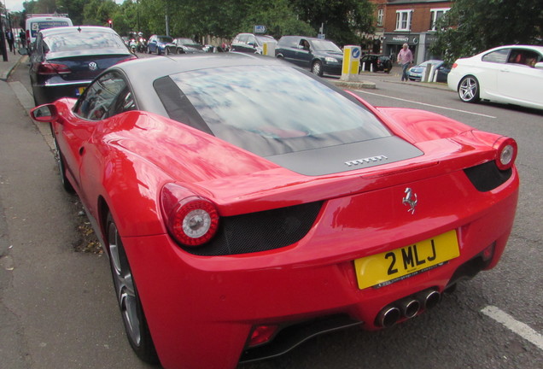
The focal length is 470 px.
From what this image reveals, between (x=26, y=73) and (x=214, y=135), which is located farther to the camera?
(x=26, y=73)

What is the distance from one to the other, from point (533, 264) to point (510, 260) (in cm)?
13

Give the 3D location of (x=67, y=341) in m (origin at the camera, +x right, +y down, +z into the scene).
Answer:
(-1.03, 0.79, 2.37)

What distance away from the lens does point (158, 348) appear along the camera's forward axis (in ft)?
6.04

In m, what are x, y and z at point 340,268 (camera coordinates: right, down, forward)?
(0.25, 0.30, 1.68)

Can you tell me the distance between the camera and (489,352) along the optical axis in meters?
2.18

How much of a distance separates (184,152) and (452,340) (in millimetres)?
1560

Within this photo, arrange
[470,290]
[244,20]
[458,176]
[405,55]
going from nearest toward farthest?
1. [458,176]
2. [470,290]
3. [405,55]
4. [244,20]

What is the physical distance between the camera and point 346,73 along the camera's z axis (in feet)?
53.4

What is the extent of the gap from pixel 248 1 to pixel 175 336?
40635 millimetres

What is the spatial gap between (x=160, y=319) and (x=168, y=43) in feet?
124

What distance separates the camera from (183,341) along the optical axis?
171 cm

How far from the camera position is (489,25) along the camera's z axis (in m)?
20.2

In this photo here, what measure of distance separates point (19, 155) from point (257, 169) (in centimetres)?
522

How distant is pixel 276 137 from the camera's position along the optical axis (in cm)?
223

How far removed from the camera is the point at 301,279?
1.63 meters

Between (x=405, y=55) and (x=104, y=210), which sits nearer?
(x=104, y=210)

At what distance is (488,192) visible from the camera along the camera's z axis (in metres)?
2.09

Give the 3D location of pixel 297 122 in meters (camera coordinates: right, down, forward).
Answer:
(0.13, -0.32, 2.41)

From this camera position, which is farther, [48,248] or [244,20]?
[244,20]

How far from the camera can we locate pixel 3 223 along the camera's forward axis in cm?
391

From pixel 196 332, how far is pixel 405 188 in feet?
3.11

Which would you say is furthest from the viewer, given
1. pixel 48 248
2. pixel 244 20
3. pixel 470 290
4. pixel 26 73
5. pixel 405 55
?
pixel 244 20
